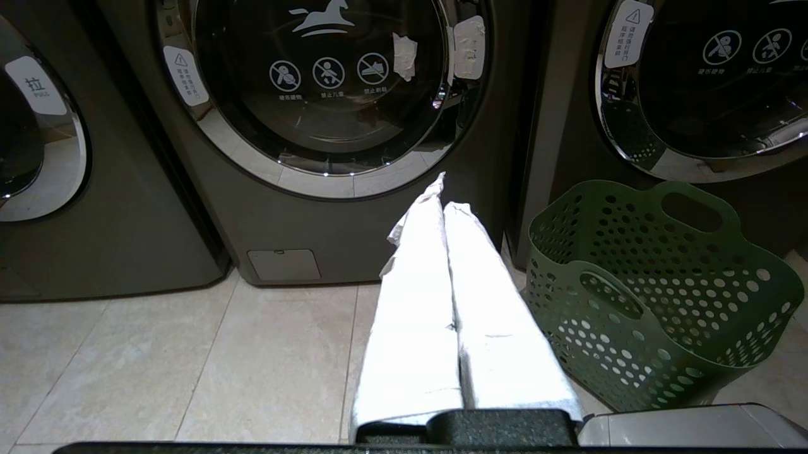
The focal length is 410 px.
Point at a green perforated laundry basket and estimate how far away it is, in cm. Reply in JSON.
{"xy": [656, 290], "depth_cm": 85.4}
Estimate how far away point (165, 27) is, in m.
0.631
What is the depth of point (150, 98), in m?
0.736
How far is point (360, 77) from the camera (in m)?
0.716
